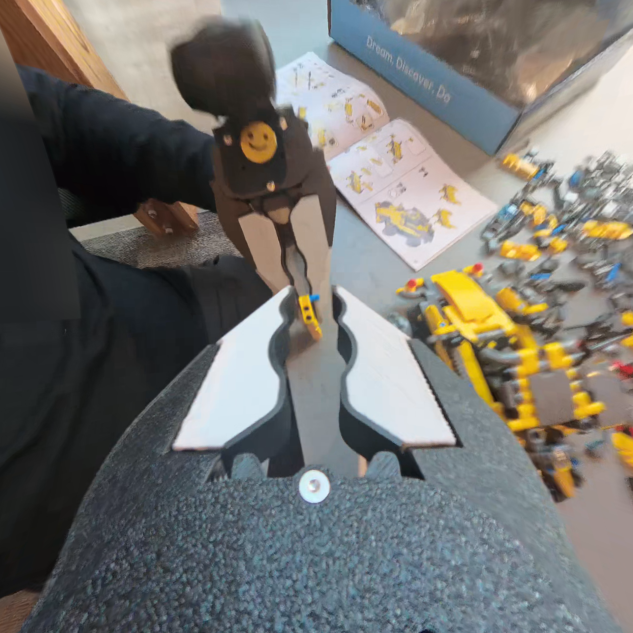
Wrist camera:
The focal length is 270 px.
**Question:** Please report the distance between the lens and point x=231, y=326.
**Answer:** Depth: 37.5 centimeters.

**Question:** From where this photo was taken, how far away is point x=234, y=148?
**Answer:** I'd say 18.9 centimeters.

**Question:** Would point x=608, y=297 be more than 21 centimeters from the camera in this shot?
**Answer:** Yep

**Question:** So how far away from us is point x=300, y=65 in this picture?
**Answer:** Its depth is about 38.8 centimeters.

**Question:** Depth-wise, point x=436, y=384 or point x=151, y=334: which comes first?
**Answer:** Going with point x=436, y=384.

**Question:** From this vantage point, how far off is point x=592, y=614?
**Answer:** The camera is 4.1 centimeters from point x=592, y=614.

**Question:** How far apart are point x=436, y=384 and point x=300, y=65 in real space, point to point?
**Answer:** My estimate is 49.9 centimeters.

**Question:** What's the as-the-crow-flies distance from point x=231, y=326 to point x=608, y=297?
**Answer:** Around 42.4 centimeters, point to point.

